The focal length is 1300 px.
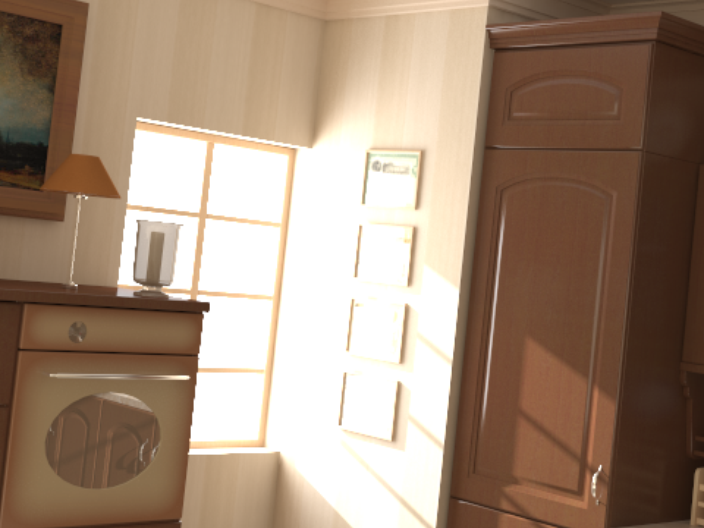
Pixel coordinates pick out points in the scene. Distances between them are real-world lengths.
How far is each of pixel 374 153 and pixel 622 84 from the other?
996mm

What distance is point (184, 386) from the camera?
3.81 m

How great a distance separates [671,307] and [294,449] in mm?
1495

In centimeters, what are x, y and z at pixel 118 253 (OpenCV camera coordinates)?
(-75, -4, 419)

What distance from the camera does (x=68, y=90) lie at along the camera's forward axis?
3.97 meters

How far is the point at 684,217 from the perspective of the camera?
3.91 meters

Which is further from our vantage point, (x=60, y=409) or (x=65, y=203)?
(x=65, y=203)

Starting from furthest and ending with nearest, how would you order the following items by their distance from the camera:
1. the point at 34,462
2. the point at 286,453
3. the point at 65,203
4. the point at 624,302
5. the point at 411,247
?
the point at 286,453 → the point at 411,247 → the point at 65,203 → the point at 624,302 → the point at 34,462

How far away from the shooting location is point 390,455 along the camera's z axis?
4.33 meters

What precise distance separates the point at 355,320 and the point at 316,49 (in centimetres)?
101

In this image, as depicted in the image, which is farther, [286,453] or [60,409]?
[286,453]

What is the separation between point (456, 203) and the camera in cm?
419

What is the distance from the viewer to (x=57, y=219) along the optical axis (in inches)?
157

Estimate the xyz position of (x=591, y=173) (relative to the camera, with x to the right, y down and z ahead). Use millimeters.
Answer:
(711, -268, 3858)

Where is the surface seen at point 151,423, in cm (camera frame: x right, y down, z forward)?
(-57, 45, 375)

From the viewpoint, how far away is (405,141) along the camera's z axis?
14.4 ft

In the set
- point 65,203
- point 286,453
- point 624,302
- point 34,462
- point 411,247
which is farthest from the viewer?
point 286,453

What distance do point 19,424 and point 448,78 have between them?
69.7 inches

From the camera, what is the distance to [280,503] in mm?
4705

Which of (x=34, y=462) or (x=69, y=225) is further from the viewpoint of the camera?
(x=69, y=225)

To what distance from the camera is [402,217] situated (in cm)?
436

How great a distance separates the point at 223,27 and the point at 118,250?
2.81 feet

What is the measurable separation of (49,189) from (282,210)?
4.12 ft
